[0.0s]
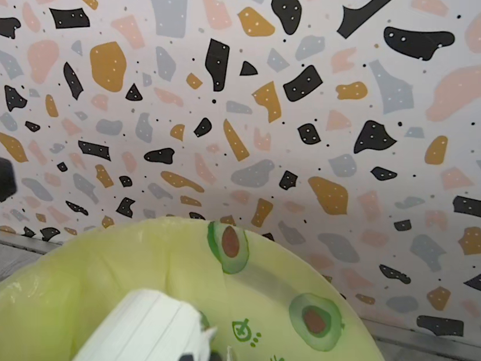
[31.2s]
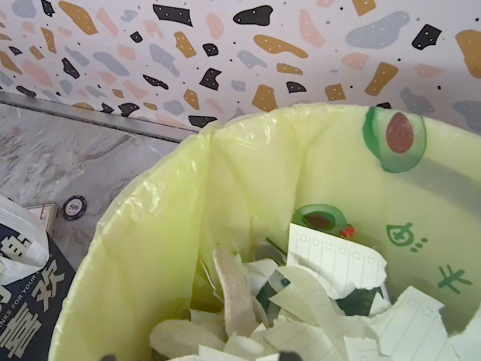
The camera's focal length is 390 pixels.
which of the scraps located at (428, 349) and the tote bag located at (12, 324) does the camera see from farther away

Out of the scraps located at (428, 349) and the tote bag located at (12, 324), the one further from the camera is the tote bag.

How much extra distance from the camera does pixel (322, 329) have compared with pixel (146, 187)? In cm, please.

Pixel (322, 329) is farther from the camera than pixel (146, 187) by 4.4 centimetres.

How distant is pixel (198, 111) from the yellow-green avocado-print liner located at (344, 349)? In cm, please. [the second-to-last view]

The actual distance between the yellow-green avocado-print liner located at (344, 349) and pixel (198, 111) is close to 31.7 centimetres.

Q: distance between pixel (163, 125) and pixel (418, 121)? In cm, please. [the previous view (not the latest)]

Taking depth into account, pixel (163, 125) and pixel (418, 121) are 30.2 centimetres apart.

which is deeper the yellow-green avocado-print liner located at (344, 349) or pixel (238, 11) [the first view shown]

Of the two, the yellow-green avocado-print liner located at (344, 349) and pixel (238, 11), the farther is pixel (238, 11).

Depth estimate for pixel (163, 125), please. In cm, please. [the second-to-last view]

The distance from the camera to pixel (163, 125) is 51.5 centimetres.

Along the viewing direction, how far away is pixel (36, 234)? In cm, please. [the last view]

The picture puts pixel (36, 234) at a depth of 40.3 centimetres.

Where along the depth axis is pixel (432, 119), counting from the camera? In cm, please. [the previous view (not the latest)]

The scene depth at pixel (432, 119) is 42.5 centimetres.

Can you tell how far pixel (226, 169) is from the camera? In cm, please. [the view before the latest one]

The distance from the camera to pixel (226, 169) is 53.2 centimetres.

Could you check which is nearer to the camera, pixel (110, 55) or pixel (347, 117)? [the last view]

Comparing pixel (110, 55) and pixel (347, 117), the smaller distance from the camera belongs to pixel (347, 117).

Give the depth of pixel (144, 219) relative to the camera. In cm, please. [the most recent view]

From where the picture was taken, pixel (144, 219) is about 22.5 centimetres away.

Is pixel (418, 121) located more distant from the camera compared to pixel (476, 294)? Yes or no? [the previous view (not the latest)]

no

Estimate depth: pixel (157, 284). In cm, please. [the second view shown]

The camera is separated from pixel (157, 284) by 25.1 centimetres.

